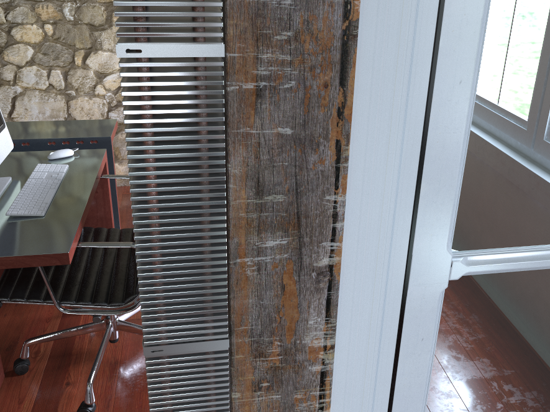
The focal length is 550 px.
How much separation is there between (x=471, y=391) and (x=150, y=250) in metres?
0.59

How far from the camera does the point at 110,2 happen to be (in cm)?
328

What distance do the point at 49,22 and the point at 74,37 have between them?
163 mm

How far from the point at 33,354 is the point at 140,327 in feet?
1.58

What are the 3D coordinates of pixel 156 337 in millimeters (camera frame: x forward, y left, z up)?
(744, 156, -172)

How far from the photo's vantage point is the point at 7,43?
3.29 meters

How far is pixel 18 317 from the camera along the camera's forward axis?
8.32 feet

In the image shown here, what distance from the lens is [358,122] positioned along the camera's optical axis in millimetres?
672

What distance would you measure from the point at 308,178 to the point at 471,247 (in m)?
0.28

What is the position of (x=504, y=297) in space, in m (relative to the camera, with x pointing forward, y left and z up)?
(0.85, -0.35, -0.14)

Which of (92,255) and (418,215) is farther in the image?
(92,255)

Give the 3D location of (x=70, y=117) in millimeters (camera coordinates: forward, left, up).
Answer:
(3551, 1320, 575)

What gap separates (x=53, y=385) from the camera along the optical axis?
2.18m

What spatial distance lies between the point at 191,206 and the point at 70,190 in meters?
1.49

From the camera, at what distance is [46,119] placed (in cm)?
354

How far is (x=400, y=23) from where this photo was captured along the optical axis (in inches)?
24.6

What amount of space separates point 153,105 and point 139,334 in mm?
1789

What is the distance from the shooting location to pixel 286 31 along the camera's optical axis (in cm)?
60

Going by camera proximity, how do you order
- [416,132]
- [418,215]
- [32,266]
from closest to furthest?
1. [416,132]
2. [418,215]
3. [32,266]

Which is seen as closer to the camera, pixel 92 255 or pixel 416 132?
pixel 416 132

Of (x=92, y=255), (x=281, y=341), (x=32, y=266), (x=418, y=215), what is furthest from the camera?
(x=92, y=255)

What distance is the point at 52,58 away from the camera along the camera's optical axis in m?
3.37

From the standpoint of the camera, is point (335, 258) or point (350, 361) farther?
point (350, 361)
